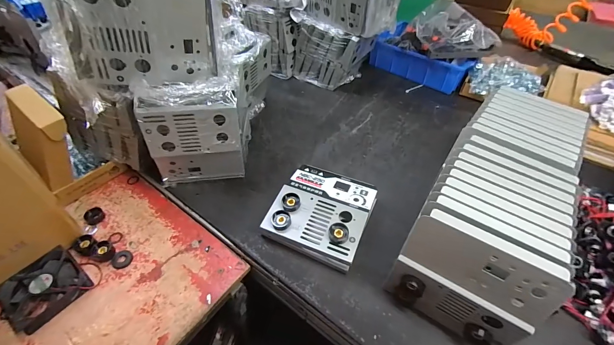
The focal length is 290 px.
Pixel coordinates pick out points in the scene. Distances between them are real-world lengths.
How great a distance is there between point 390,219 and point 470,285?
0.18m

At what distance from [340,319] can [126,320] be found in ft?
1.04

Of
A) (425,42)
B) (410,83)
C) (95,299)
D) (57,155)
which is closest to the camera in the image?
(95,299)

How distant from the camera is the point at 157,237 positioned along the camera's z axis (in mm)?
527

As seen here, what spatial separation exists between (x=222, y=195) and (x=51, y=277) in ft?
0.93

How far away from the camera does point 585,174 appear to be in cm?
67.6

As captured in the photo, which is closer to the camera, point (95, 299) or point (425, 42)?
point (95, 299)

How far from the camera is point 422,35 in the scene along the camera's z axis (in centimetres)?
76.4

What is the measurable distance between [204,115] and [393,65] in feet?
2.13

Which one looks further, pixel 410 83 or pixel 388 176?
pixel 410 83

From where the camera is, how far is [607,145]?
0.66 metres

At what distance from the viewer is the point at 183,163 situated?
0.55m

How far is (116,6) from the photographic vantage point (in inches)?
15.37

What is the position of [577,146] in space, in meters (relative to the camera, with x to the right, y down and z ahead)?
(0.394, -0.038, 0.428)

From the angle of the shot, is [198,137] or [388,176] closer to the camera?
[198,137]

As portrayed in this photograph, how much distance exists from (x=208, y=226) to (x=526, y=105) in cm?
59.3

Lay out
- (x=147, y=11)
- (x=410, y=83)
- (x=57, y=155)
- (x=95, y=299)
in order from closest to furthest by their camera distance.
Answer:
1. (x=147, y=11)
2. (x=95, y=299)
3. (x=57, y=155)
4. (x=410, y=83)

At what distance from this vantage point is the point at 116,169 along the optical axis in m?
0.60

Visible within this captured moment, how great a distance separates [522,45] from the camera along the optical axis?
108.4 centimetres

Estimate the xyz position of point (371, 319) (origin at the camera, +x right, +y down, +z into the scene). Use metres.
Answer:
(0.090, 0.208, 0.418)

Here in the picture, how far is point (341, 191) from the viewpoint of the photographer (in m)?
0.52

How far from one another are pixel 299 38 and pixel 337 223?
0.59 m

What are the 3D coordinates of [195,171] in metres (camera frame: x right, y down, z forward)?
(-0.221, -0.002, 0.573)
